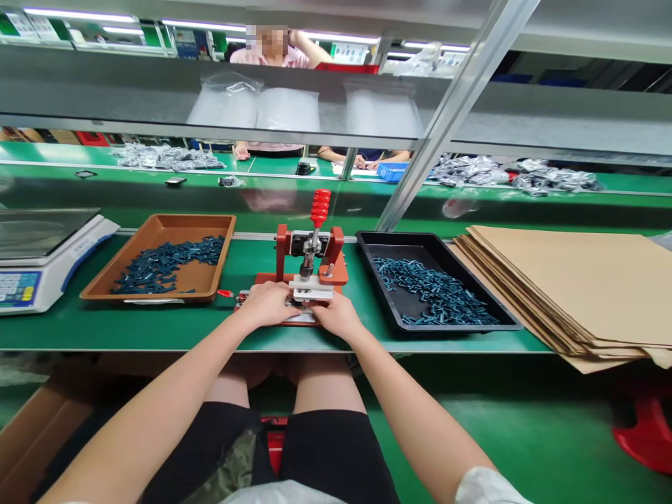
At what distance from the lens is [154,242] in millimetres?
548

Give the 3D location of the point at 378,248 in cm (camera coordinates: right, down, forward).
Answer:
(13.3, -1.4, 75.3)

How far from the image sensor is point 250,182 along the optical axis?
1459mm

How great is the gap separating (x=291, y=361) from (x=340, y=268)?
75.1 centimetres

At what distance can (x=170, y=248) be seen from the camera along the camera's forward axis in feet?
1.746

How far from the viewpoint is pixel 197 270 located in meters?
0.504

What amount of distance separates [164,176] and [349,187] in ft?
3.475

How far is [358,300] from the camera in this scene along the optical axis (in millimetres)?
551

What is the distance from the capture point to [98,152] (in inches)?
112.73

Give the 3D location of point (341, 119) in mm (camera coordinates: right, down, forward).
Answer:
(10, -403, 513)

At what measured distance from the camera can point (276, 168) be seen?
1434 mm

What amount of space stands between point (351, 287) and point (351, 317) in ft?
0.599

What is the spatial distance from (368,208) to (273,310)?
151.0 cm

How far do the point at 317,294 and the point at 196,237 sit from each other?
0.454m

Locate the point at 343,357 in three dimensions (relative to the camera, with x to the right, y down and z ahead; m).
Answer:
(0.017, 0.353, 0.565)

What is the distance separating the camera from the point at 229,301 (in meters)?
0.456

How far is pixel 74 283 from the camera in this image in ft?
1.308
